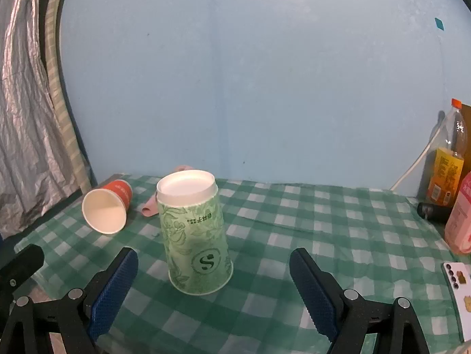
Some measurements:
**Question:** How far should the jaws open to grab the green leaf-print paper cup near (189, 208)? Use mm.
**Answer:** 65 mm

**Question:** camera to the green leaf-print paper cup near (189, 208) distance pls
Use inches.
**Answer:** 7.3 in

